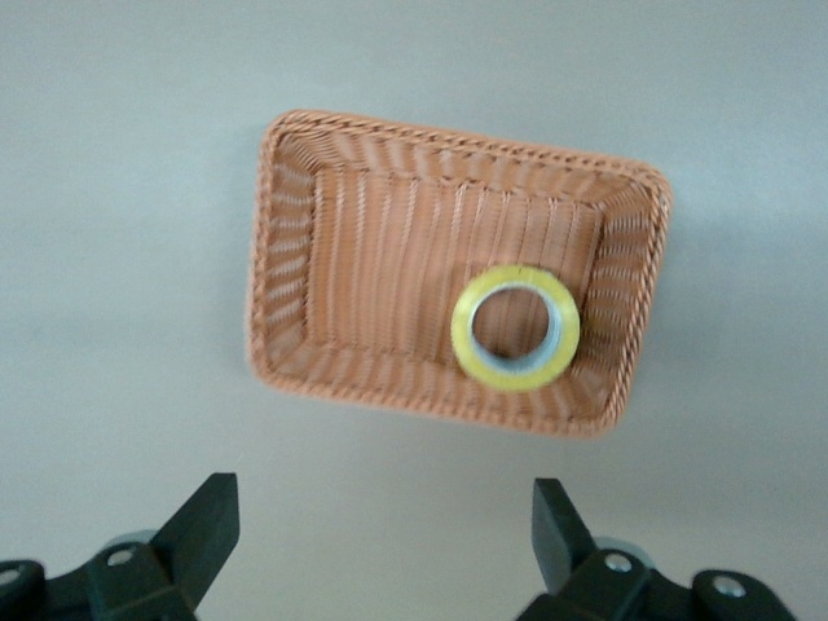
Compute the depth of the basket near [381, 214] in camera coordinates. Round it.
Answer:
Approximately 48 centimeters.
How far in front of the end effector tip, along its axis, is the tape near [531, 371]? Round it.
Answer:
Approximately 29 centimeters.
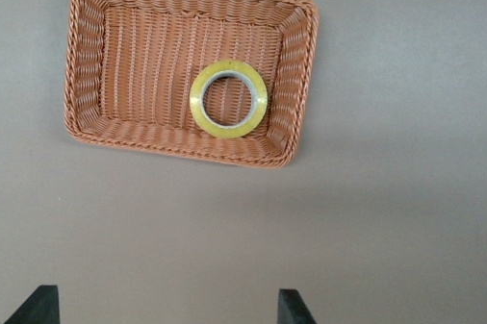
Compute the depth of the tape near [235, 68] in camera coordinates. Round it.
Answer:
Approximately 54 centimeters.
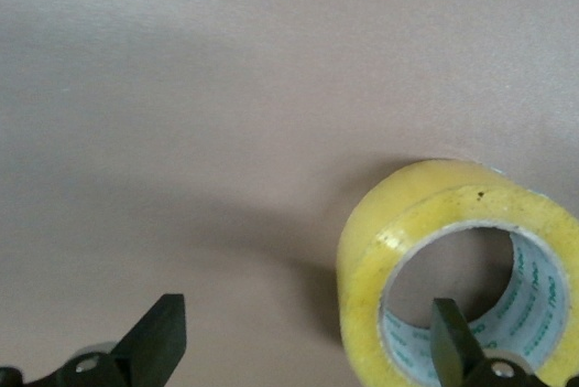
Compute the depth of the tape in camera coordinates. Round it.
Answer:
Approximately 18 centimeters.
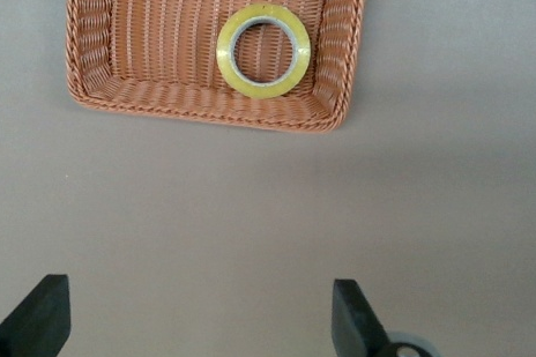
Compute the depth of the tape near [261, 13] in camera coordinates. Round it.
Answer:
Approximately 54 centimeters.
